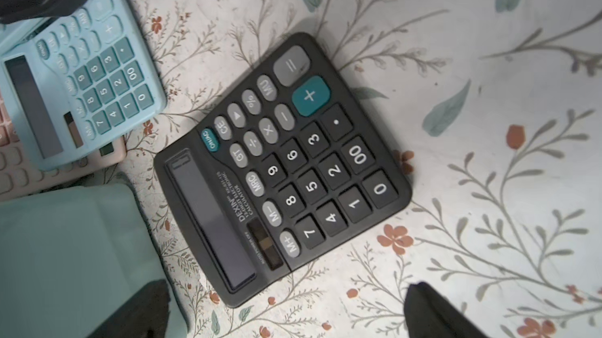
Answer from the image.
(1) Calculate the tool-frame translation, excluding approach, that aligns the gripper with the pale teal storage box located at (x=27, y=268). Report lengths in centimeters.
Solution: 18.9 cm left and 7.6 cm down.
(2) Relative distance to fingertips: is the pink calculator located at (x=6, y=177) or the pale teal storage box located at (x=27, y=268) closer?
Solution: The pale teal storage box.
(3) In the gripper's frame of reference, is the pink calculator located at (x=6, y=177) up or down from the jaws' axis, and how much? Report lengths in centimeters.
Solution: 6.6 cm down.
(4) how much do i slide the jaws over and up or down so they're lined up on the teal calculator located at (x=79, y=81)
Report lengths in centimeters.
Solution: 20.2 cm left and 2.0 cm up.
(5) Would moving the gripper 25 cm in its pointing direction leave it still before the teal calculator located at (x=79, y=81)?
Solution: Nope.
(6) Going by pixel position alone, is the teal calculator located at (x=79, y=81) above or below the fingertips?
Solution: Above.
